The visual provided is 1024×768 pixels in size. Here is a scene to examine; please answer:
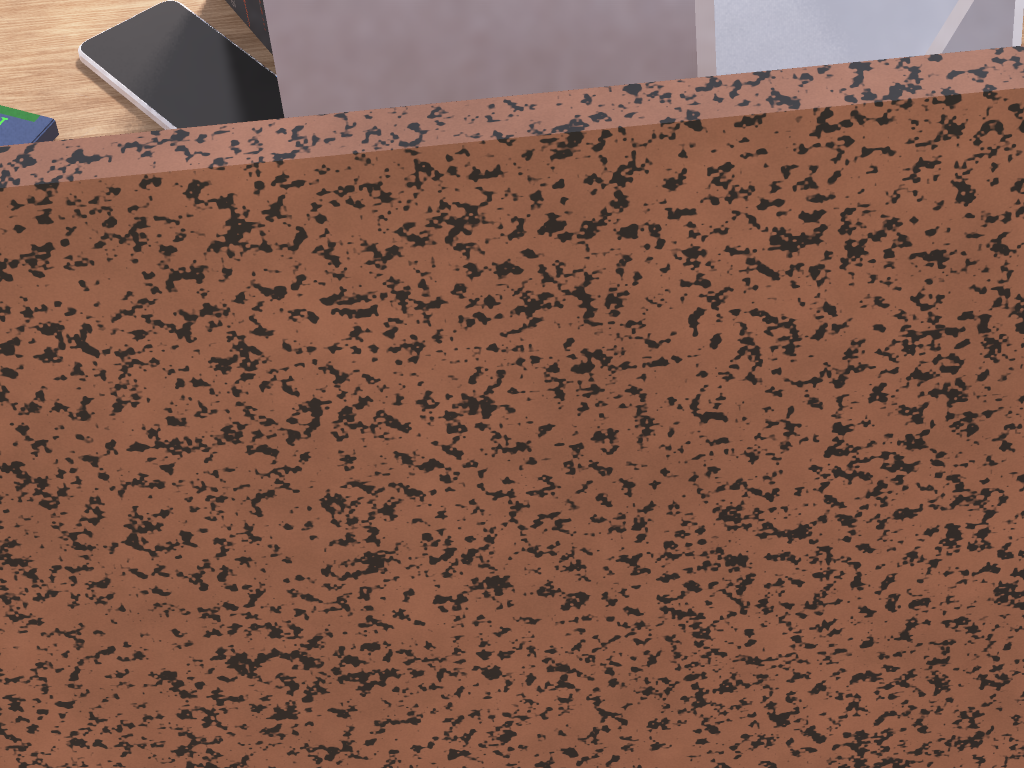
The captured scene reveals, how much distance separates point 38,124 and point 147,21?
11.3 centimetres

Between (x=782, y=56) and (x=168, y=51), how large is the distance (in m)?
0.55

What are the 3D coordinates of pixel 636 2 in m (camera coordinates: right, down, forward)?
(0.040, -0.123, 0.815)

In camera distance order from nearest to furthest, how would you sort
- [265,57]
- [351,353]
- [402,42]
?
1. [351,353]
2. [402,42]
3. [265,57]

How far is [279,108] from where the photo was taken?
4.809ft

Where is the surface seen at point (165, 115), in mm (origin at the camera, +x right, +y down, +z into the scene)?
(-201, -156, 1470)

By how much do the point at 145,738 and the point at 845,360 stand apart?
0.30 m

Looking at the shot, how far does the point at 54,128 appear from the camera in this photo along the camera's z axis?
1473 mm

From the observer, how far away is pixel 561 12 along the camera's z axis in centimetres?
83.3

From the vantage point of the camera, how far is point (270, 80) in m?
1.49

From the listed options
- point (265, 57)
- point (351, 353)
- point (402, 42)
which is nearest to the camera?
point (351, 353)

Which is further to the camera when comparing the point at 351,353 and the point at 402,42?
the point at 402,42

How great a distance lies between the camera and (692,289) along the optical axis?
0.78m

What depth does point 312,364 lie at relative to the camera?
795mm

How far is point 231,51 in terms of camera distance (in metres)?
1.51

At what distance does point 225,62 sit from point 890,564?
29.17 inches

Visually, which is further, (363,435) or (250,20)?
(250,20)

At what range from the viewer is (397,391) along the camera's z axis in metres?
0.81

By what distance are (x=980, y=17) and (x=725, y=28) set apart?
168mm

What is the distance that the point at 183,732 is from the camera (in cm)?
91.8

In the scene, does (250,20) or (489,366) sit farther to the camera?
(250,20)

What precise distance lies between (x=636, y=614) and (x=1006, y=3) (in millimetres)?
437

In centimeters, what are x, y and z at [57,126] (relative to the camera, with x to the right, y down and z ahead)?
(-26.7, -15.1, 148.5)
